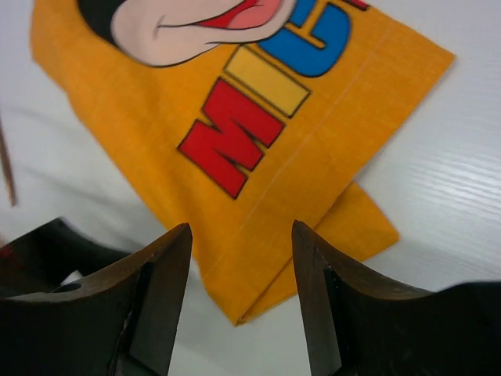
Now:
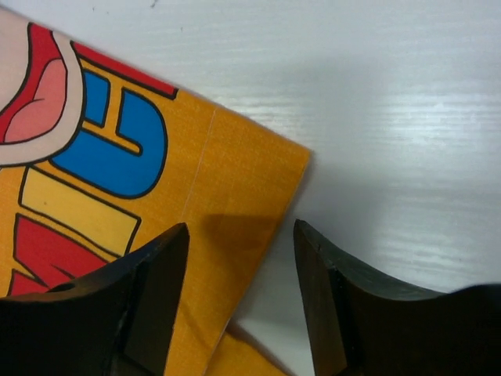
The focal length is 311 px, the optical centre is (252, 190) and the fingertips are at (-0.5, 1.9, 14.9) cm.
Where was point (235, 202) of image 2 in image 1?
[388, 86]
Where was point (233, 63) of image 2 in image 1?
out of view
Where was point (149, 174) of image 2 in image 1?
[326, 62]
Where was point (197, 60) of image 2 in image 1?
out of view
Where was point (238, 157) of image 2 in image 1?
[400, 53]
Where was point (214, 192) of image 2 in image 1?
[374, 78]
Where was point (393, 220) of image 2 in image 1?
out of view
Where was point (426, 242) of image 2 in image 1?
out of view
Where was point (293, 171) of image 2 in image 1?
[440, 66]
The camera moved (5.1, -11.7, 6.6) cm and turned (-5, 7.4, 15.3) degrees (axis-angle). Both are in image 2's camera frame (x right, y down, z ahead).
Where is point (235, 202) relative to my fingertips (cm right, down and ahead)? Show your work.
Same point in image 1: (388, 86)
Lens distortion: small
Without the rotation = (388, 86) rotated by (5, -7.4, -15.3) degrees = (312, 33)
Disparity in y = 33 − 202 = -169 px
Pixels from centre = 33 − 190 = -157 px
Depth = (focal length × move down − pixels from centre × move ahead) / disparity = (311 × (-11.7) − (-157) × 6.6) / (-169) = (-3638.7 − (-1036.2)) / (-169) = -2602.5 / (-169) = 15.4 cm
Right of the camera = (x − centre x) × depth / focal length = (235 − 252) × 15.4 / 311 = -0.8 cm
Down from the camera = (y − centre y) × depth / focal length = (202 − 190) × 15.4 / 311 = 0.6 cm
Offset = (right, down, depth) − fingertips = (-0.8, 0.6, 15.4) − (-0.5, 1.9, 14.9) = (-0.3, -1.3, 0.5) cm
If I closed now, would that point be between the fingertips? maybe
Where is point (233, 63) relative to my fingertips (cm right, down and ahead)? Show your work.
Same point in image 1: out of view, so can't triangulate
Depth ≈ 13.8 cm
Right of the camera = (x − centre x) × depth / focal length = (233 − 252) × 13.8 / 311 = -0.8 cm
Down from the camera = (y − centre y) × depth / focal length = (63 − 190) × 13.8 / 311 = -5.6 cm
Offset = (right, down, depth) − fingertips = (-0.8, -5.6, 13.8) − (-0.5, 1.9, 14.9) = (-0.3, -7.5, -1.1) cm
If I closed now, would that point be between the fingertips? no
